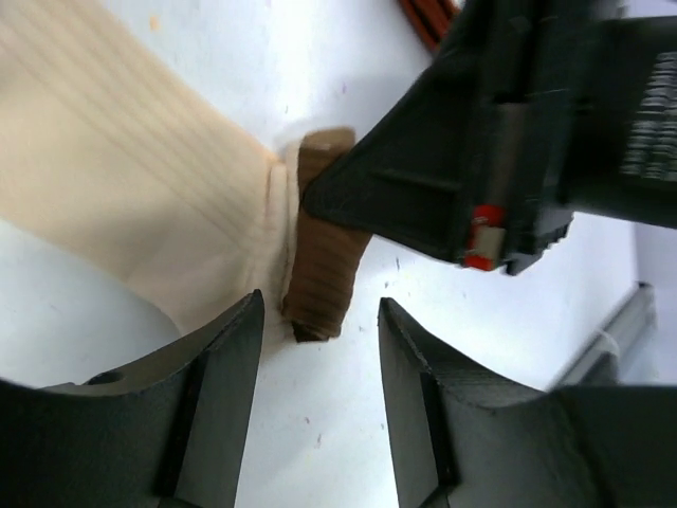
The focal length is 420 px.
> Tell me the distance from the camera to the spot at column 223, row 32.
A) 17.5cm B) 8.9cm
A) 17.5cm
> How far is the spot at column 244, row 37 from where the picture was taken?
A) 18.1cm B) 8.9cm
A) 18.1cm
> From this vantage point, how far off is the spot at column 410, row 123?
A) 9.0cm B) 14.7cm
B) 14.7cm
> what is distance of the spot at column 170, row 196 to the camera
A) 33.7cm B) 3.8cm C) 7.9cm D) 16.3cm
D) 16.3cm
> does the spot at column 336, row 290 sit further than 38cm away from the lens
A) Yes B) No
B) No
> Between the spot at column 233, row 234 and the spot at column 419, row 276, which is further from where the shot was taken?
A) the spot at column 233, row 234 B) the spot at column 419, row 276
B) the spot at column 419, row 276
